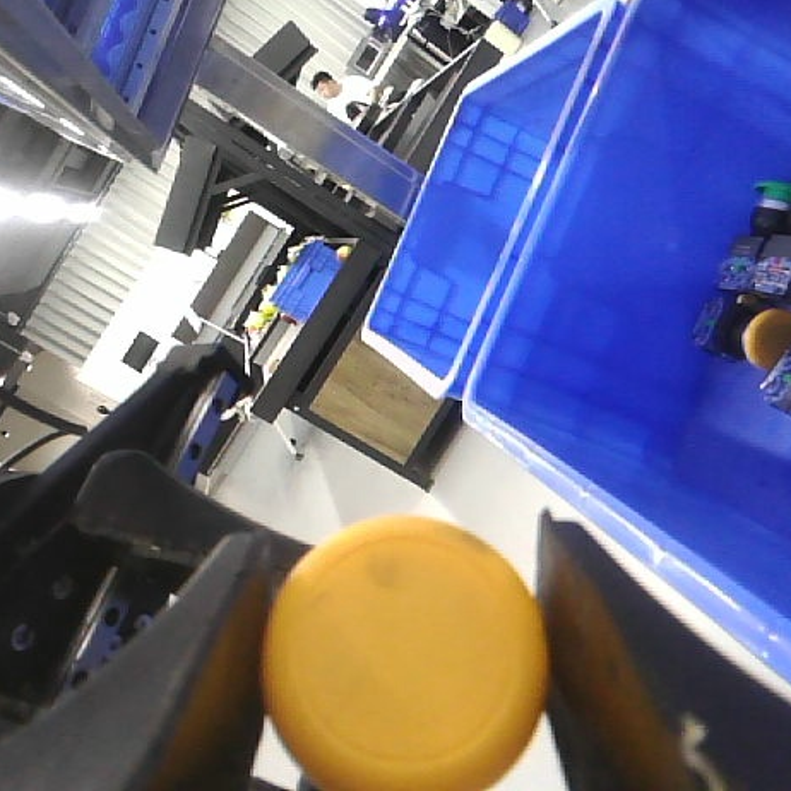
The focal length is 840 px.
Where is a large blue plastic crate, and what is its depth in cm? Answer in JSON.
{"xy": [459, 243], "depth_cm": 95.9}
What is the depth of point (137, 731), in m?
0.070
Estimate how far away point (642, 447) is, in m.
0.573
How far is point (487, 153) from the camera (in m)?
0.947
